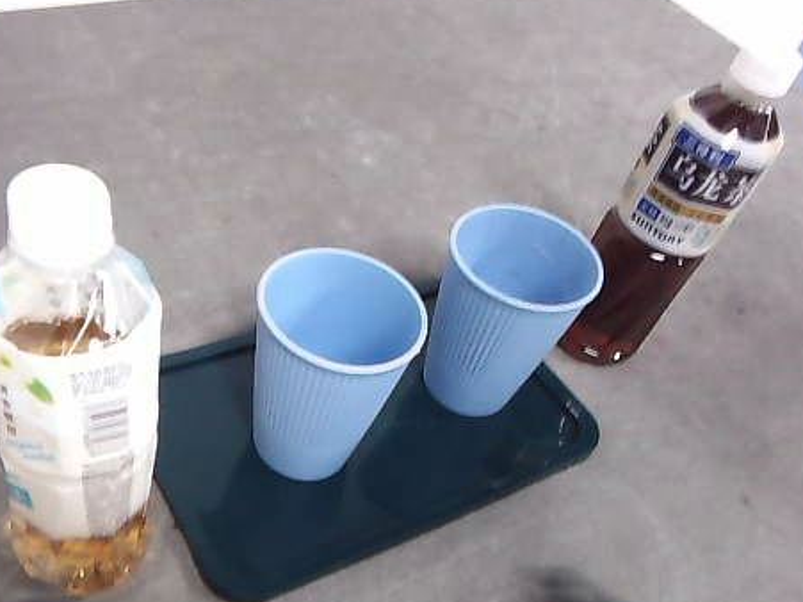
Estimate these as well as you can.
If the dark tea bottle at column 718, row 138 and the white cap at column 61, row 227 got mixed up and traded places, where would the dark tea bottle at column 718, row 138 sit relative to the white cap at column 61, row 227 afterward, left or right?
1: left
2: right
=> 1: left
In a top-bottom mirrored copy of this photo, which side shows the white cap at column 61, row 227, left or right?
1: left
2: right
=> 1: left
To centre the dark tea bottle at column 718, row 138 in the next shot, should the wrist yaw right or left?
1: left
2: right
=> 2: right
